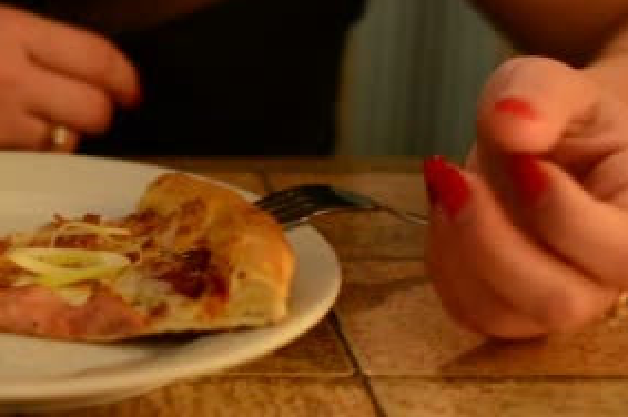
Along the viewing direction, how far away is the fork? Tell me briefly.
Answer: About 89.0 cm.
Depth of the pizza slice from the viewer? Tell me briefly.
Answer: 82.3 cm, roughly.
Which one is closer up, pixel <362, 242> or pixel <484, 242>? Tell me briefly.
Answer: Pixel <484, 242>, I think.
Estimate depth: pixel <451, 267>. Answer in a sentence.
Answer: I'd estimate 80.7 cm.
